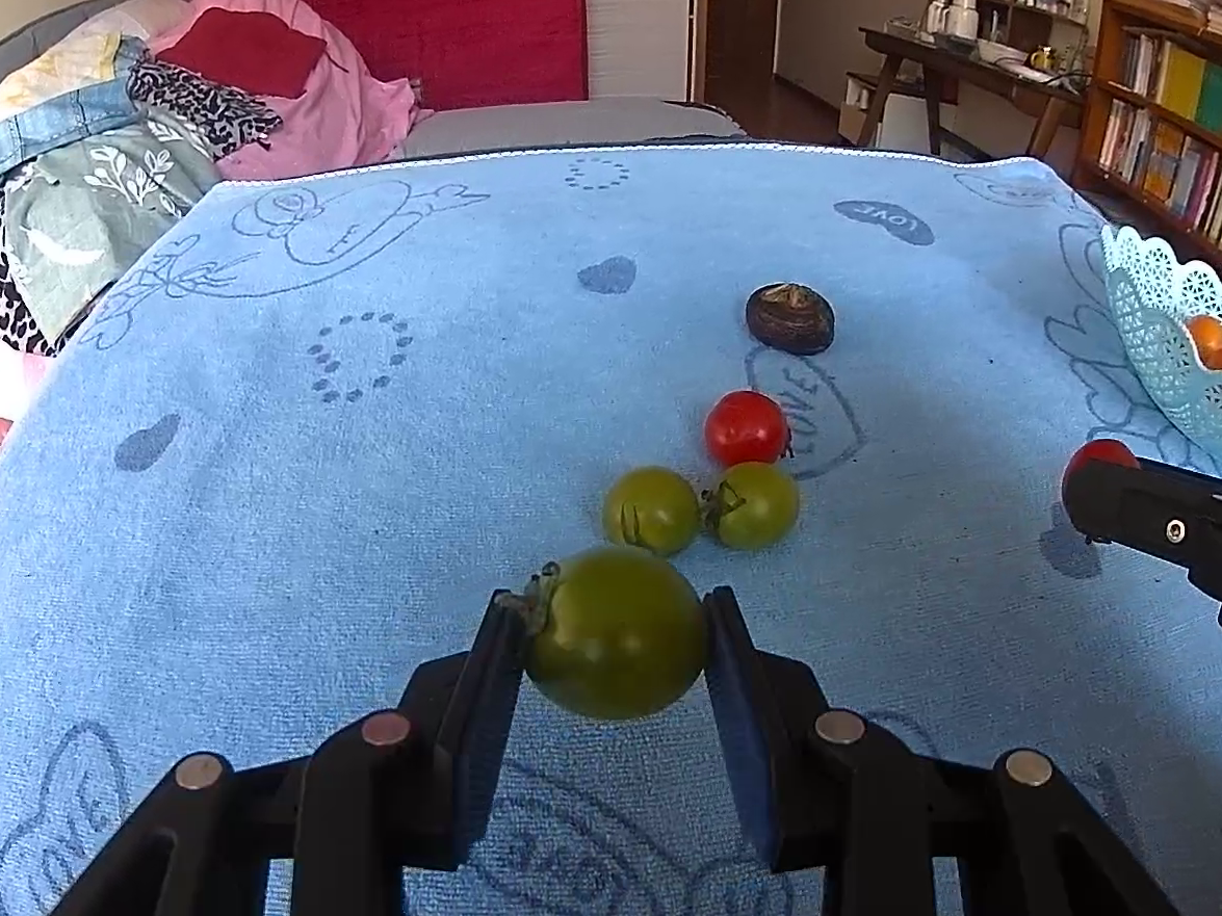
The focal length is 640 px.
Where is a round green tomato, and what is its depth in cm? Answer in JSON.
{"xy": [621, 640], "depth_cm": 10.0}
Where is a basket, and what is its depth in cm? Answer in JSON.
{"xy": [1152, 293], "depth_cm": 21.0}
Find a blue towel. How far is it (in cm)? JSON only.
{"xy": [356, 397], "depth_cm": 25.1}
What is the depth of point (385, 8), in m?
2.346
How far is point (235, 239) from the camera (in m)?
0.367
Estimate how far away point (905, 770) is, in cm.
6.3
